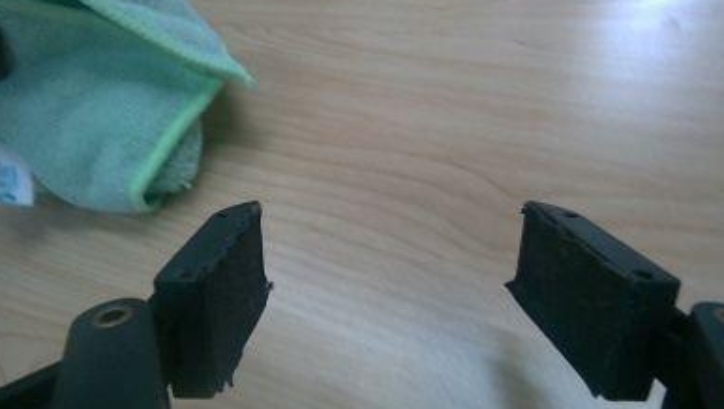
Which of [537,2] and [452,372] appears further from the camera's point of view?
[537,2]

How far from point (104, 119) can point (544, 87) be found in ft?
0.652

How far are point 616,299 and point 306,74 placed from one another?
211mm

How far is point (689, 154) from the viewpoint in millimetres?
156

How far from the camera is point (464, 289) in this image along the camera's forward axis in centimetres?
13.7

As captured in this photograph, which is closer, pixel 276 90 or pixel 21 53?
pixel 21 53

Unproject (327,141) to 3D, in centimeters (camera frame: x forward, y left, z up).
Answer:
(19.9, 1.7, 3.1)

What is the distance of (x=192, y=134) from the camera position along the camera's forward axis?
0.604ft

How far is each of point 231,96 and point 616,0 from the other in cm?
22.8

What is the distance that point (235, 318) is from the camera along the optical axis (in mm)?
80

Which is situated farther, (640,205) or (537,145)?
(537,145)

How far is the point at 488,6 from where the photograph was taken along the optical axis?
0.254 m

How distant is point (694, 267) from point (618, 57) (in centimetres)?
11.8

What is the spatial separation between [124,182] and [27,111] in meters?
0.048

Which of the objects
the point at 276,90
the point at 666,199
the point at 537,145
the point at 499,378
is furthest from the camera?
the point at 276,90

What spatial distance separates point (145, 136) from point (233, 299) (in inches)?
4.78

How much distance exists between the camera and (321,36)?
268mm

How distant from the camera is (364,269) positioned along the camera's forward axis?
0.149 metres

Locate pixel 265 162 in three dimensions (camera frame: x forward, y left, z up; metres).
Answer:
(0.197, 0.047, 0.021)

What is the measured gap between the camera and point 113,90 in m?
0.170

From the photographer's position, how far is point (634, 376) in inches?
2.71

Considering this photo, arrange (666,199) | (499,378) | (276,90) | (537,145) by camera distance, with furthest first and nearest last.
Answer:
(276,90), (537,145), (666,199), (499,378)

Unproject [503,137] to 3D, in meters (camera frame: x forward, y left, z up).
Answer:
(0.180, -0.062, 0.029)
